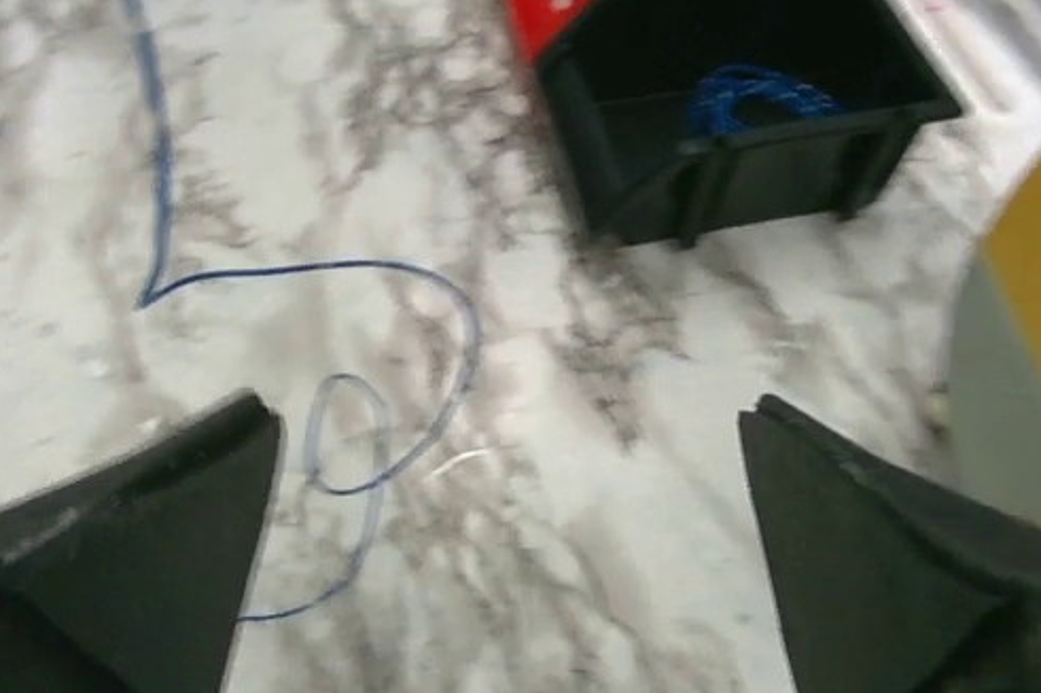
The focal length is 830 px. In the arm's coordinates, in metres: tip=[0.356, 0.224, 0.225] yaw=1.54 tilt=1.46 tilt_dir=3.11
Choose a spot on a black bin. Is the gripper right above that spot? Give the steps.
Black bin: pixel (649, 176)
Where the gripper would land: (496, 658)
Gap right in the picture ≈ 0.063 m
Gap up in the picture ≈ 0.191 m
Picture right, in the arm's axes = (cos(yaw), sin(yaw)) = (cos(1.54), sin(1.54)) = (0.031, 1.000)
Picture up, in the arm's axes = (-sin(yaw), cos(yaw)) = (-1.000, 0.031)
Move = gap right × picture right + gap up × picture up = 0.063 × (0.031, 1.000) + 0.191 × (-1.000, 0.031) = (-0.189, 0.069) m
Goal = tip + move = (0.356, 0.224) + (-0.189, 0.069) = (0.167, 0.293) m
Length of the move = √((-0.189)² + 0.069²) = 0.201 m
Lined up (within 0.02 m)? 0.201 ≥ 0.02, so no
